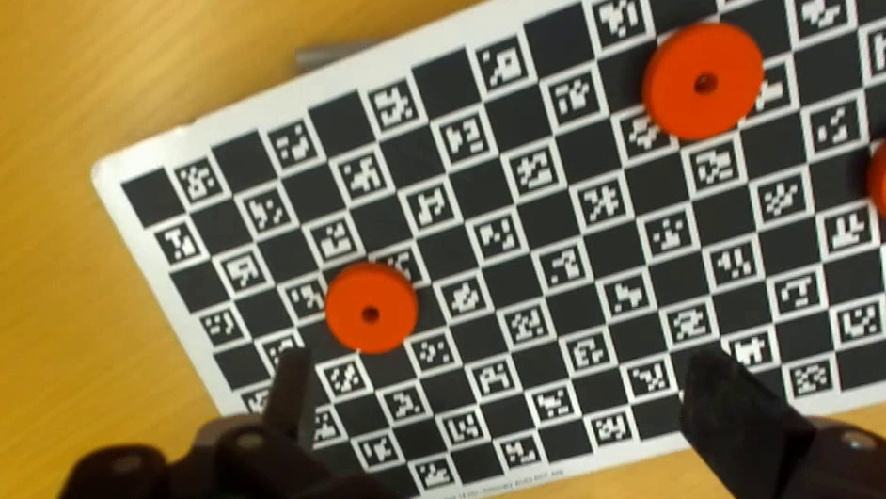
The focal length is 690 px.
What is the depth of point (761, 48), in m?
0.23
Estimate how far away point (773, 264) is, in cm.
26.0
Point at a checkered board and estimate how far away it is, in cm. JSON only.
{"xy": [605, 248], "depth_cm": 26.2}
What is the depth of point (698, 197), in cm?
25.2
